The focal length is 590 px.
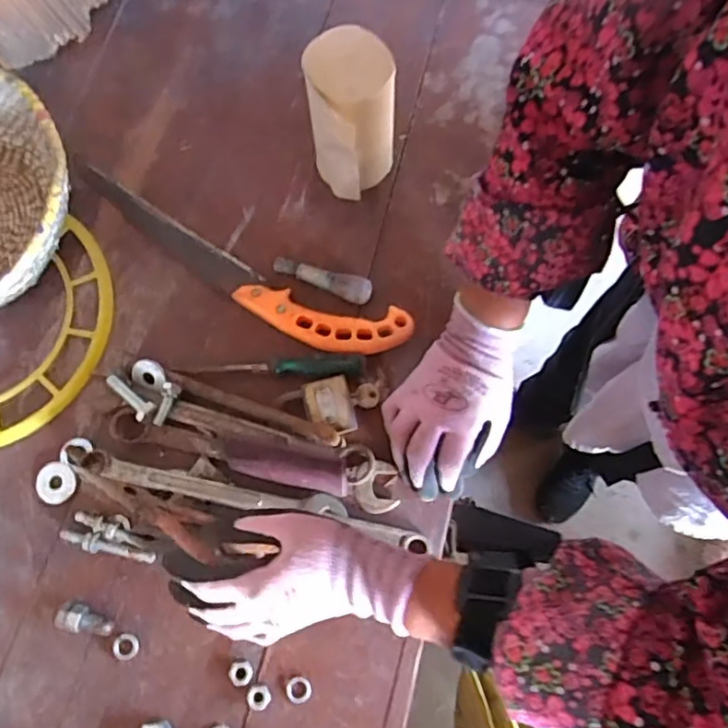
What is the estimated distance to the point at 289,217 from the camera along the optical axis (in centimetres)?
57.0

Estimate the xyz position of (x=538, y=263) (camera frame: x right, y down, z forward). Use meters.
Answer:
(0.119, -0.069, 0.403)

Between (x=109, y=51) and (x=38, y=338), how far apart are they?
32.3 centimetres

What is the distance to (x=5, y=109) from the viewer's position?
0.55 m

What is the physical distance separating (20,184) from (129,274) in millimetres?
140

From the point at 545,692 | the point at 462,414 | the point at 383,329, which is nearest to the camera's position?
the point at 545,692

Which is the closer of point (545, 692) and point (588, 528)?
point (545, 692)

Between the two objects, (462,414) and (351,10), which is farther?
(351,10)

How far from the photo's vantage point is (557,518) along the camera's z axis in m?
1.18

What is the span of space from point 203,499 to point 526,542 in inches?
10.20

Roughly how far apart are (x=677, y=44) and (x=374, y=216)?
1.113 feet

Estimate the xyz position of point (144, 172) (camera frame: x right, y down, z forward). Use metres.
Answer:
(-0.225, -0.196, 0.605)

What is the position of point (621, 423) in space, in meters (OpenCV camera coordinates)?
(0.238, 0.055, 0.546)

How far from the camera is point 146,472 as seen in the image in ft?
1.59

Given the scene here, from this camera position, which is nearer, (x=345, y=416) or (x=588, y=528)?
(x=345, y=416)

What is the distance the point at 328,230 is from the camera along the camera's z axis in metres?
0.57

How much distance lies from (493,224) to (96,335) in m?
0.36

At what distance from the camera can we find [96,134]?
600 mm

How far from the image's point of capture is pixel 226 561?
457 mm

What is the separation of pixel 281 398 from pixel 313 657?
209mm

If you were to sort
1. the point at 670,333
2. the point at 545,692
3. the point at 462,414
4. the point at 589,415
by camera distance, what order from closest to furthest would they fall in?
the point at 670,333
the point at 545,692
the point at 462,414
the point at 589,415

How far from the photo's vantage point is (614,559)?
35.4cm

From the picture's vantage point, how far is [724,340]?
0.24 m
